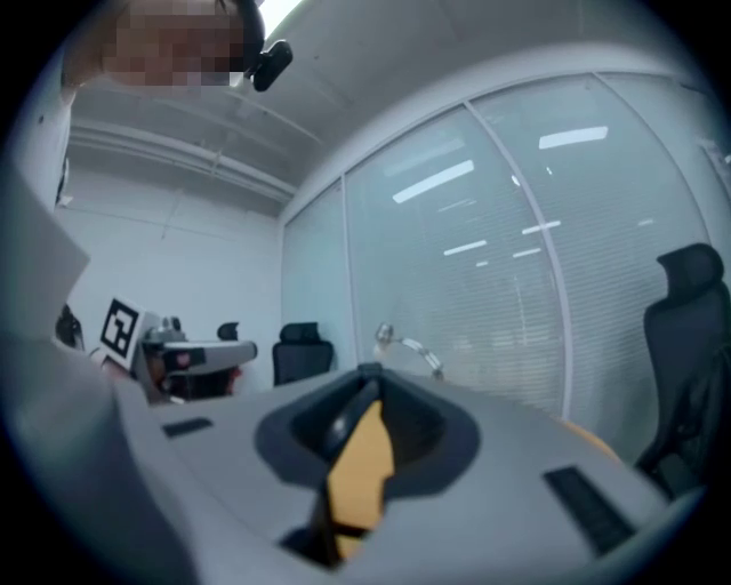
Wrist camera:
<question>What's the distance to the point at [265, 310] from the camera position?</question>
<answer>70.9 inches.</answer>
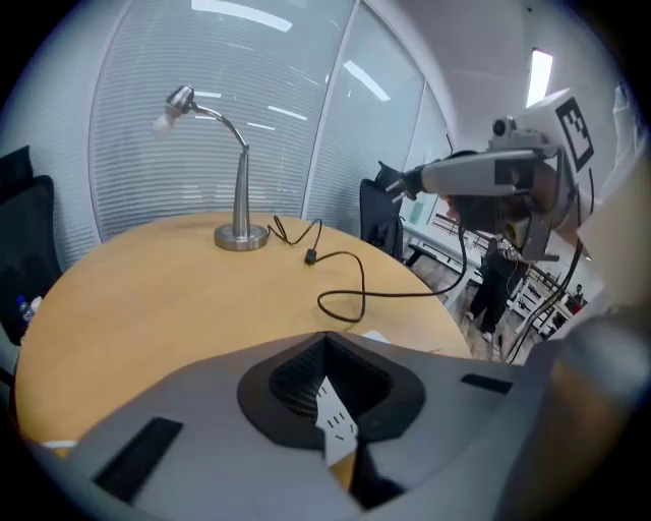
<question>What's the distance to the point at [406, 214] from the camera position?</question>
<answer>74.3 inches.</answer>
